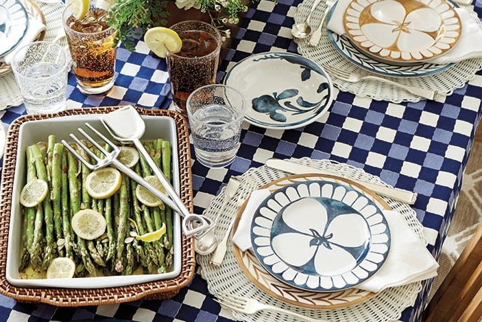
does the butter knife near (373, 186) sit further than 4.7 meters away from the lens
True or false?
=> false
